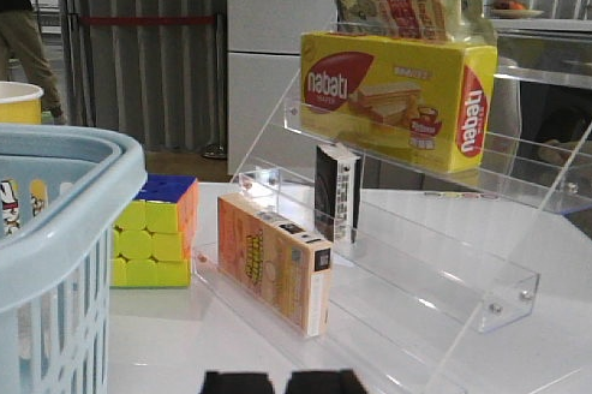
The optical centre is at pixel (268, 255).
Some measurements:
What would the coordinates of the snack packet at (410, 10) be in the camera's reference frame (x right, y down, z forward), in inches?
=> [4.5, -7.9, 19.1]
